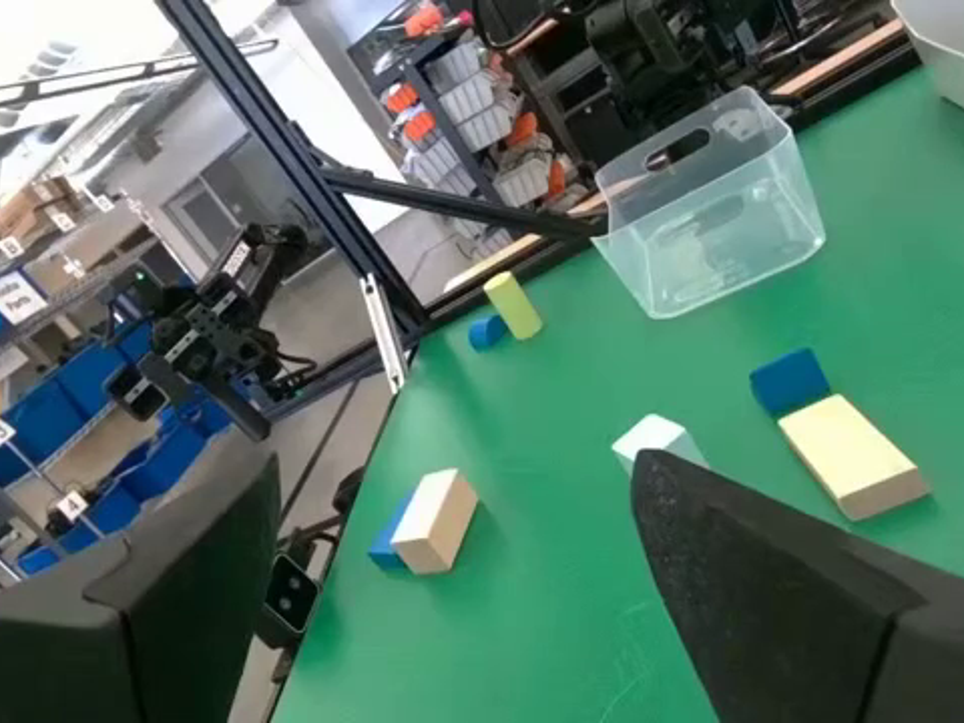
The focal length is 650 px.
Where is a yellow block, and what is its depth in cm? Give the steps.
Pixel: (505, 292)
Endpoints: (494, 276), (533, 335)
Apparent size = sqrt((533 - 494)^2 + (335 - 276)^2) = 71 px
Real size ≈ 6.5 cm
Distance = focal length * real size / apparent size = 650 * 6.5 / 71 = 59.5 cm
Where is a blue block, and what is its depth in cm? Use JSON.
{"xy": [792, 384], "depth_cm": 32.2}
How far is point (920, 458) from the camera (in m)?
0.261
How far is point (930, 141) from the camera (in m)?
0.451
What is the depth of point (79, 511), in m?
2.956
